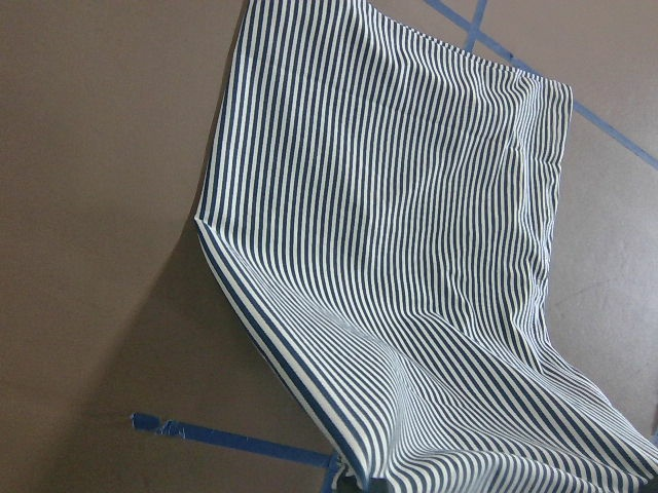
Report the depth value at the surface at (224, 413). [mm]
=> Approx. 338 mm.
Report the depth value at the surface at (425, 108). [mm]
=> Approx. 402 mm.
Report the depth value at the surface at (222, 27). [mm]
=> Approx. 344 mm.
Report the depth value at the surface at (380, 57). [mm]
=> Approx. 386 mm.
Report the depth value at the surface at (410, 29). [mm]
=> Approx. 408 mm.
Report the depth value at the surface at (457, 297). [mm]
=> Approx. 416 mm.
